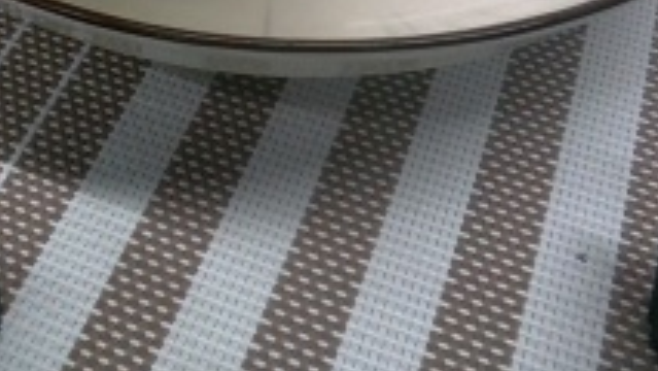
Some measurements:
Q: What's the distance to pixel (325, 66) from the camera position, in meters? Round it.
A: 0.08 meters or so.
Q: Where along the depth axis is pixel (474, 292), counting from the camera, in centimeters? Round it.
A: 10 centimeters or so.
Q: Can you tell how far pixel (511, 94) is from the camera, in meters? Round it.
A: It's roughly 0.11 meters from the lens.
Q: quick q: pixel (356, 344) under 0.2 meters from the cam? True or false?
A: true
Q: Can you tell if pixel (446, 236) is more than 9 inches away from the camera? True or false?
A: false
